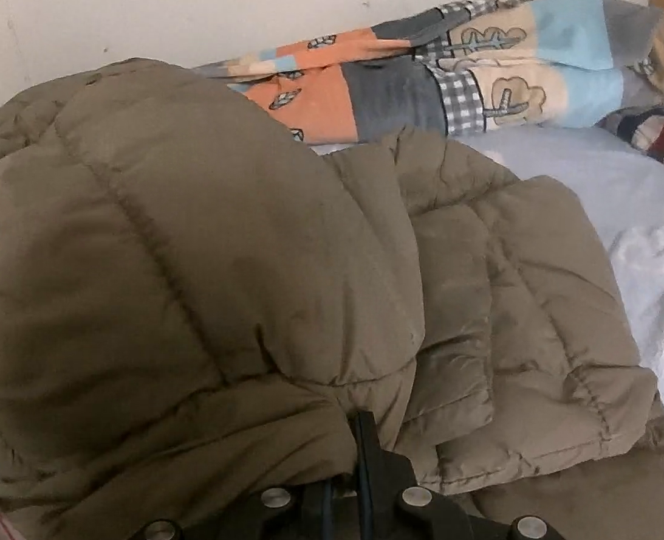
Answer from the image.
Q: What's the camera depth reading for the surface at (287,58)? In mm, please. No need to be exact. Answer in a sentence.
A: The estimated depth of the surface at (287,58) from the camera is 527 mm.
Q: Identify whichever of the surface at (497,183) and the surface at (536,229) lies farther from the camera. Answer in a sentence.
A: Of the surface at (497,183) and the surface at (536,229), the one with the larger depth is the surface at (497,183).
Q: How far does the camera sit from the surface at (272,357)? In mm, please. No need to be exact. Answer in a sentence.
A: From the viewpoint of this photo, the surface at (272,357) is 92 mm away.
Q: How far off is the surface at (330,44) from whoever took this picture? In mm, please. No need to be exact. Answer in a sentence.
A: From the viewpoint of this photo, the surface at (330,44) is 557 mm away.
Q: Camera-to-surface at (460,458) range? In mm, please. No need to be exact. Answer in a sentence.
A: The surface at (460,458) lies at roughly 123 mm from the camera.
